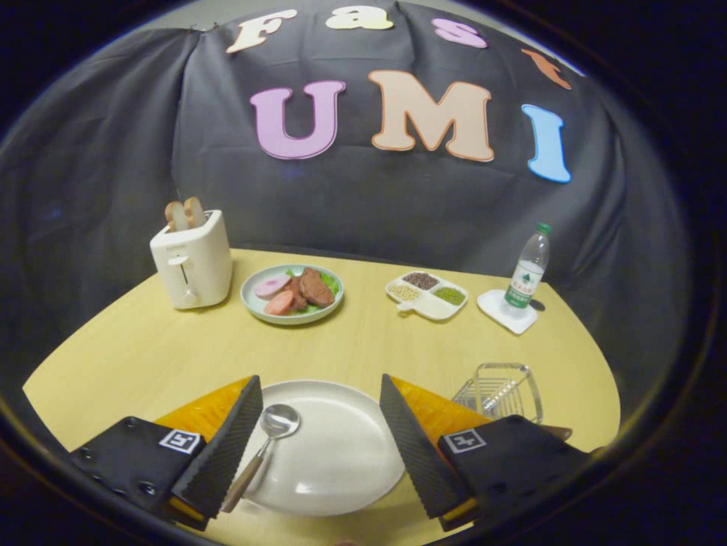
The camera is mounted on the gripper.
the white plate near (339, 455) camera distance (cm) = 20.4
camera-to-point at (442, 289) distance (cm) = 56.2
sensor-to-toaster near (191, 262) distance (cm) = 38.6
3D dist the white plate near (339, 455) to the point at (442, 289) (cm) = 45.3
the divided dish near (428, 294) depth value (cm) = 53.3
3D distance between the toaster near (191, 262) and the spoon near (273, 431) (cm) = 36.8
more distant of the point at (477, 122) / the wooden table near (142, 356) = point at (477, 122)
range to the spoon near (273, 431) (cm) = 21.4
